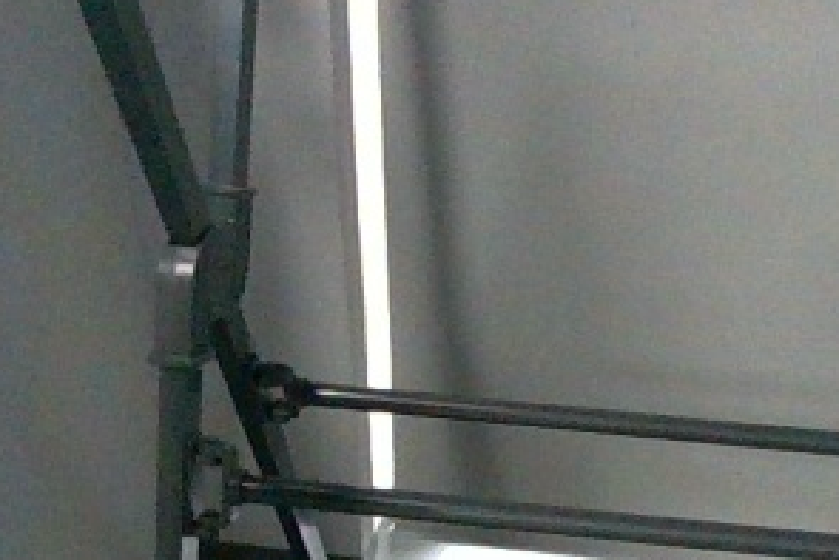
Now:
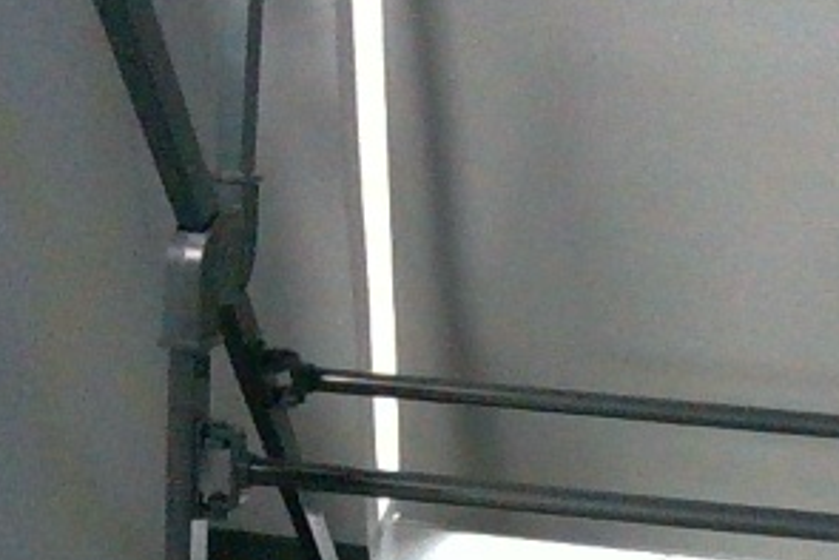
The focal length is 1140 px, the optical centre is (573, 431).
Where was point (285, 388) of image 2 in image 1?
[279, 402]
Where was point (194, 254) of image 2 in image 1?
[186, 268]
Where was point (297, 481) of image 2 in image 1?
[290, 499]
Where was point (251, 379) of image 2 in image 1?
[244, 394]
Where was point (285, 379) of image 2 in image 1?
[279, 393]
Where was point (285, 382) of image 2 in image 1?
[279, 396]
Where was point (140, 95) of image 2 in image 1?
[130, 109]
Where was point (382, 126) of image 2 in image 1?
[376, 137]
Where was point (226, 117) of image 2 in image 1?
[217, 131]
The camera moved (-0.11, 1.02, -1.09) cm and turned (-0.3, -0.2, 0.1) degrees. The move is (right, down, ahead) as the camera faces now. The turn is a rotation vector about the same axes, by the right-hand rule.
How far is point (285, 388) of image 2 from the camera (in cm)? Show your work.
In image 1: (279, 402)
Lens distortion: small
Without the rotation = (279, 402) rotated by (0.3, 0.2, -0.1) degrees = (283, 397)
Disparity in y = 397 - 388 = 9 px, too small to triangulate
Estimated depth ≈ 114.2 cm
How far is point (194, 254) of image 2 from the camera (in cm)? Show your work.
In image 1: (186, 268)
Lens distortion: small
Without the rotation = (186, 268) rotated by (0.3, 0.2, -0.1) degrees = (190, 263)
Disparity in y = 263 - 254 = 9 px, too small to triangulate
Estimated depth ≈ 91.9 cm
